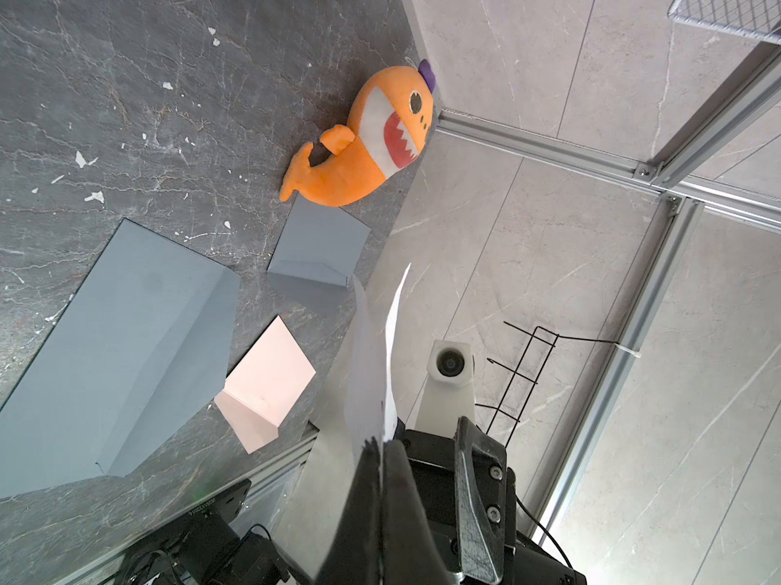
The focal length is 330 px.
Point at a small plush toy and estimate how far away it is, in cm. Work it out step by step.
Position in the image: (378, 145)
Endpoints: (311, 201), (434, 76)
Size in pixels = √((434 − 311)² + (201 − 76)²) = 175 px
Physical size ≈ 21.8 cm
Distance = focal length × physical size ÷ size in pixels = 330 × 21.8 ÷ 175 = 41.1 cm
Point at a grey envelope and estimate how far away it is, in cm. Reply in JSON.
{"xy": [127, 368], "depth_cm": 29.6}
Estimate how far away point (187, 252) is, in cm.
30.3
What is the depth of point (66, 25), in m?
0.184
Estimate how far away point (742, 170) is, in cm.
49.5
